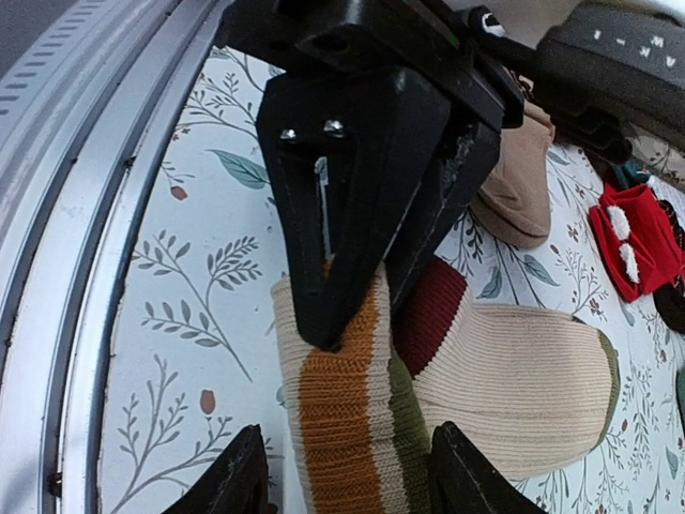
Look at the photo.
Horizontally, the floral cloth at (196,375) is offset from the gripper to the left.
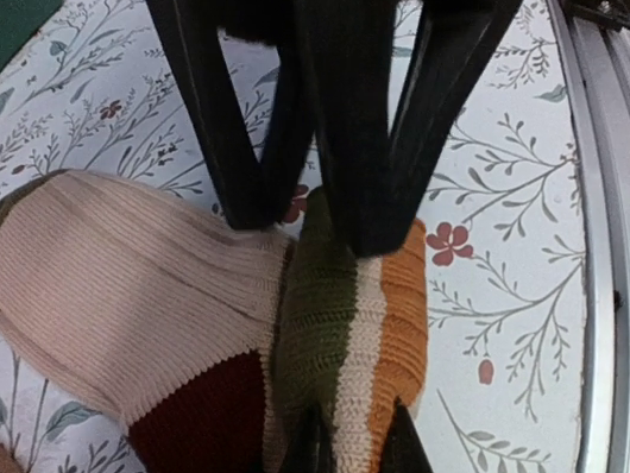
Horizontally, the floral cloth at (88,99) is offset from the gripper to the left.
